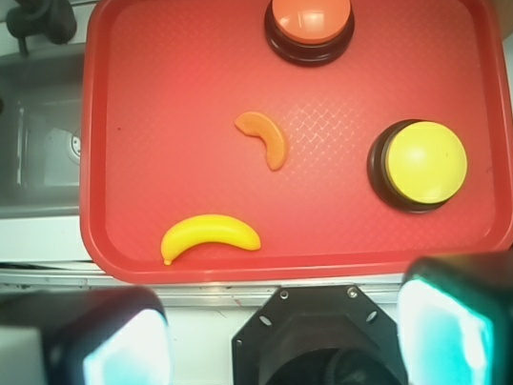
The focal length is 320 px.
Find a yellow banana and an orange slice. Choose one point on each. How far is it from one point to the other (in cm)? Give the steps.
Yellow banana: pixel (210, 236), depth ≈ 27.7 cm
Orange slice: pixel (264, 138), depth ≈ 29.5 cm
Gap in the image plane ≈ 10.1 cm
Depth gap = 29.5 - 27.7 = 1.8 cm
Distance = √(gap in the image plane² + depth gap²) = √(10.1² + 1.8²) = 10.3 cm
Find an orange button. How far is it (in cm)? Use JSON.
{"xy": [309, 9], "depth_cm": 27.2}
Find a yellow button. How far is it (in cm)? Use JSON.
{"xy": [425, 161], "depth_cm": 26.6}
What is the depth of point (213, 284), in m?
0.296
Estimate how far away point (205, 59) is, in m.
0.307
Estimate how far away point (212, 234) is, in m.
0.276
